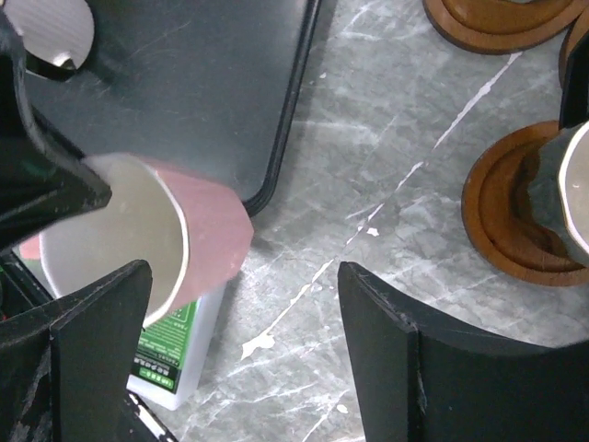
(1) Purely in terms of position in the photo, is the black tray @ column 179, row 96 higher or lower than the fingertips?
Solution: higher
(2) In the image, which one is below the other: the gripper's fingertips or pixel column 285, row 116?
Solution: the gripper's fingertips
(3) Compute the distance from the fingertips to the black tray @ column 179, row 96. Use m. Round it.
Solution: ~0.25 metres
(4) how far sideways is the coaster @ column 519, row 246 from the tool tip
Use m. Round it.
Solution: 0.18 metres to the right
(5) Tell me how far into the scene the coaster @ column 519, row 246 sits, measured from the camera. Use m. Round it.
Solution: ~0.27 metres
